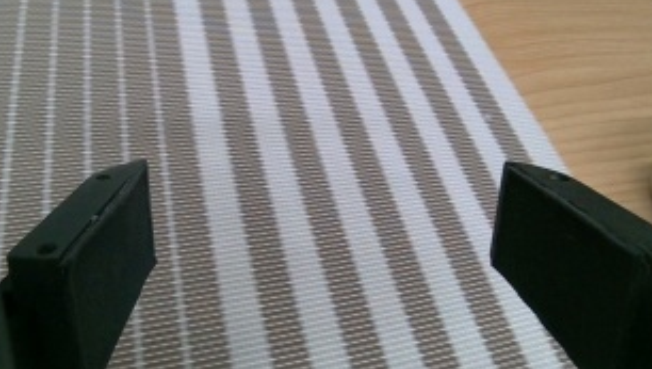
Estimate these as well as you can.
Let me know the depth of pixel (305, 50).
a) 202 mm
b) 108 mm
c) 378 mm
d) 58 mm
a)

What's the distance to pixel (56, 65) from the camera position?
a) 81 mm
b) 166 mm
b)

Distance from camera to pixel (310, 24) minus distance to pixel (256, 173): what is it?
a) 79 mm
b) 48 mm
b)

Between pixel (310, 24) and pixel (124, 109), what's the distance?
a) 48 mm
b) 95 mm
b)

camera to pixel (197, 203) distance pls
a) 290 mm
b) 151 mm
b)

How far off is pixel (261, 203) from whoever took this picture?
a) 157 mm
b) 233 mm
a)

